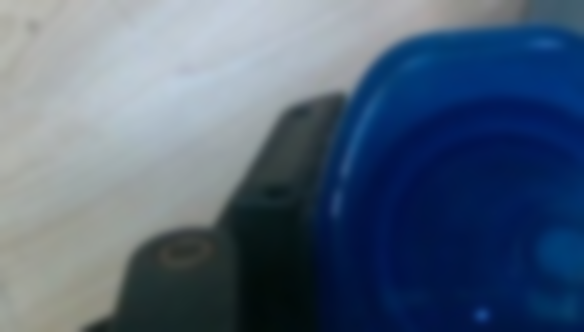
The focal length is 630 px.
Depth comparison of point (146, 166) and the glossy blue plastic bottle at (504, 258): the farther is point (146, 166).
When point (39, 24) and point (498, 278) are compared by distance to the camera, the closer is point (498, 278).
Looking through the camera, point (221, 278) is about 73 millimetres away.
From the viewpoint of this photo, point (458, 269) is 72 millimetres away.
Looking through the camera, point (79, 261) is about 241 millimetres away.
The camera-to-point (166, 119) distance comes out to 234 millimetres.
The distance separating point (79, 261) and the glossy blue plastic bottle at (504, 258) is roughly 197 millimetres.
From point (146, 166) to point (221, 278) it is 169 millimetres.
